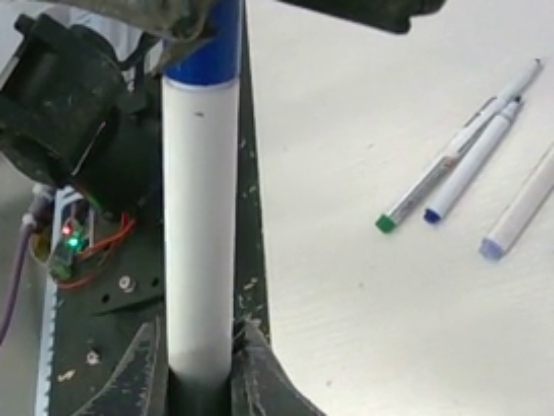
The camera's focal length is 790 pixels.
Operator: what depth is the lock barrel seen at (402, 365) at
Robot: I don't see the lock barrel anywhere in the frame.
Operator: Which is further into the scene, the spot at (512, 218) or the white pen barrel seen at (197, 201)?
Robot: The spot at (512, 218) is the more distant one.
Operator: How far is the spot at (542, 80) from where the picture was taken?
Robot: I'd say 0.457 m.
